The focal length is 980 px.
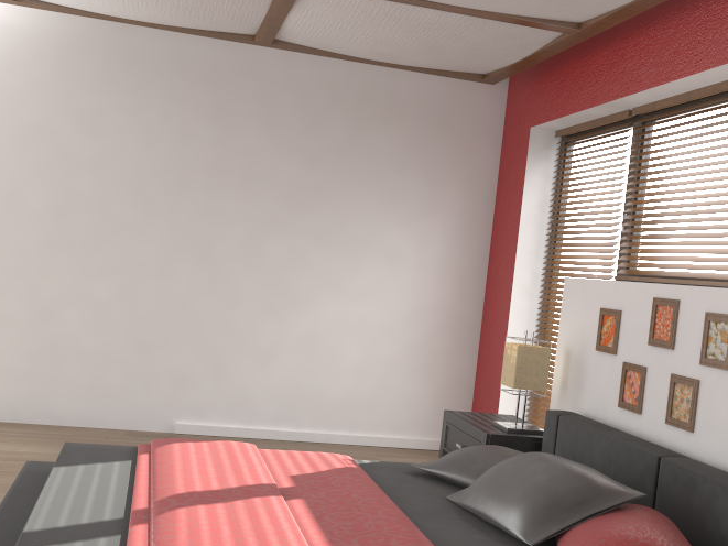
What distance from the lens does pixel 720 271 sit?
13.6 feet

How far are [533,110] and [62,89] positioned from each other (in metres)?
2.80

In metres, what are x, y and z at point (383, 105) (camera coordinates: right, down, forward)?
(0.13, -1.07, 6.26)

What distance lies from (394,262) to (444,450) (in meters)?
1.54

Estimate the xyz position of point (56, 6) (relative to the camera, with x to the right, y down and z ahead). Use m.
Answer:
(-1.67, -1.46, 5.47)

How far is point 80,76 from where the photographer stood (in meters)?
5.89

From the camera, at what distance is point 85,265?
5.91 metres

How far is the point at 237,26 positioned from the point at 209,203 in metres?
1.14

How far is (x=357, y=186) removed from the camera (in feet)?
20.5

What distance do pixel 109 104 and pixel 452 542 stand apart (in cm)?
388

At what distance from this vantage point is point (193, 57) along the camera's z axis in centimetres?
601

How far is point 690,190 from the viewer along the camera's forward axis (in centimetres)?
435

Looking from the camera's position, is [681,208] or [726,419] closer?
[726,419]

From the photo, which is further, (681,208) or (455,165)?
(455,165)

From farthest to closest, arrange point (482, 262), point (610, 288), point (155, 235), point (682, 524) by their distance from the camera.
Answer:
point (482, 262) > point (155, 235) > point (610, 288) > point (682, 524)

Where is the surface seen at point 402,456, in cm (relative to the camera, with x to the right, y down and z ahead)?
(24, 114, 604)

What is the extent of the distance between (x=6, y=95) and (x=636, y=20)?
11.7 feet

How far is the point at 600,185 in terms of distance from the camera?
533 cm

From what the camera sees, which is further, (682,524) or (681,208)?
(681,208)

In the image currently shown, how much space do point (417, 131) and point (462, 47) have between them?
1.24 meters

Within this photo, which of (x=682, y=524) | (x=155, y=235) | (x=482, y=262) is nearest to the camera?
(x=682, y=524)

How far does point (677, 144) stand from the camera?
464cm

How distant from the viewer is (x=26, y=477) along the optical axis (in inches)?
149
